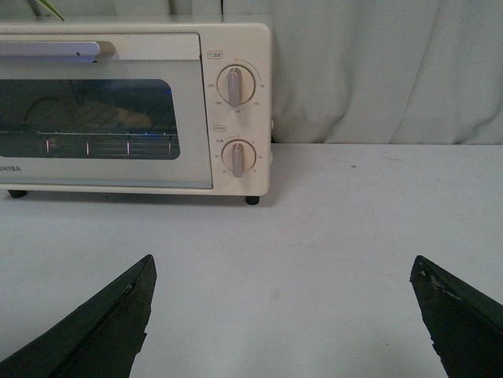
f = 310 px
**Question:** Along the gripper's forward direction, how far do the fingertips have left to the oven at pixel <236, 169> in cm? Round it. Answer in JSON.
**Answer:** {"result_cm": 21}

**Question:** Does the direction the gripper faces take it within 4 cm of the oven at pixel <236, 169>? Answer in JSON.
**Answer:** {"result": false}

